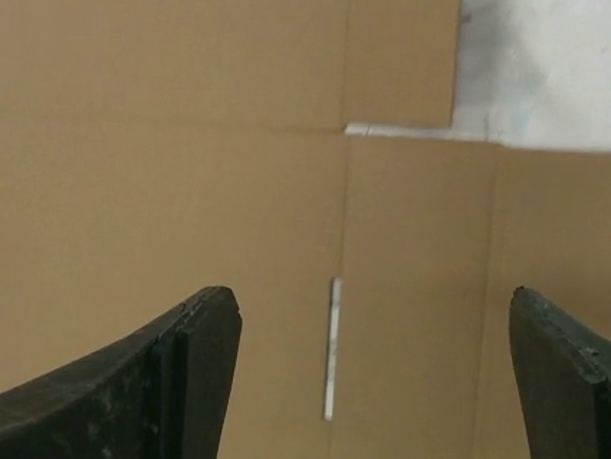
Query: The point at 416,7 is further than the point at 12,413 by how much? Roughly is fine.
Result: about 16 cm
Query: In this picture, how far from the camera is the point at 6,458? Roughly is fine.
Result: about 7 cm
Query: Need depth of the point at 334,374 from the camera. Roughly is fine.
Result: about 26 cm
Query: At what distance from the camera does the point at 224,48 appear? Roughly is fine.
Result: about 28 cm
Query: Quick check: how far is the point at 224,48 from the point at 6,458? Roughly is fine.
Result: about 23 cm
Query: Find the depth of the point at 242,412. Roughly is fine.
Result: about 28 cm
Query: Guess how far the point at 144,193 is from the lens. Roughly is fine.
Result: about 30 cm
